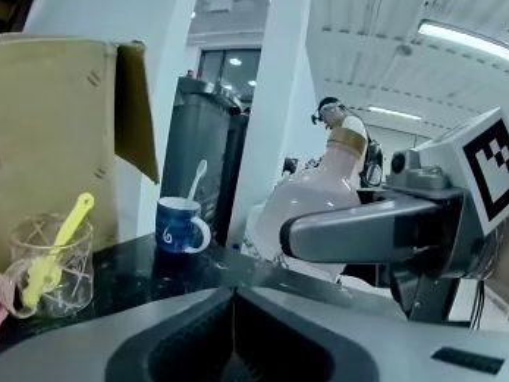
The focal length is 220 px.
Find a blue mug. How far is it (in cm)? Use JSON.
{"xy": [176, 215], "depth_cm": 33.8}
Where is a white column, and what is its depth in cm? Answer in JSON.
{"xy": [283, 40], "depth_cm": 128.1}
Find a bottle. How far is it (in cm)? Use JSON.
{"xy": [323, 188], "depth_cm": 14.7}
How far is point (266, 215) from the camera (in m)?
0.164
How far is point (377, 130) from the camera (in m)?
3.716
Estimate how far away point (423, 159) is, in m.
0.146
